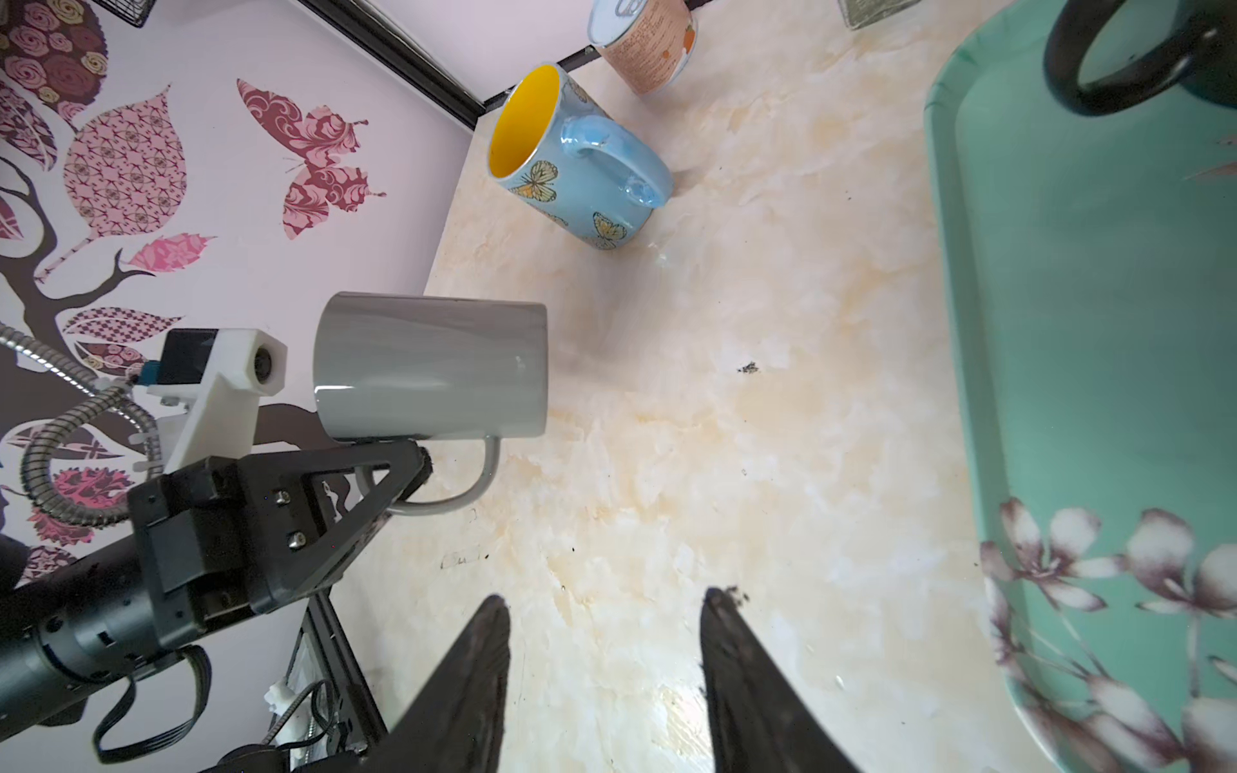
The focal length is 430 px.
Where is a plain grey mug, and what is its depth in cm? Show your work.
Location: (433, 365)
Edges: (315, 400), (547, 413)
Apparent size = sqrt((547 - 315)^2 + (413 - 400)^2) = 232 px
True size ≈ 10.8 cm
Distance = focal length * true size / apparent size = 430 * 10.8 / 232 = 20.0 cm
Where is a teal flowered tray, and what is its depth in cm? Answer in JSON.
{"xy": [1103, 336], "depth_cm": 16.8}
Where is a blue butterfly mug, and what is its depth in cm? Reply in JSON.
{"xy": [575, 169], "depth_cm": 30.0}
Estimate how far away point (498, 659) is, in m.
0.085
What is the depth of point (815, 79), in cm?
28.6
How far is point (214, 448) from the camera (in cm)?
21.7
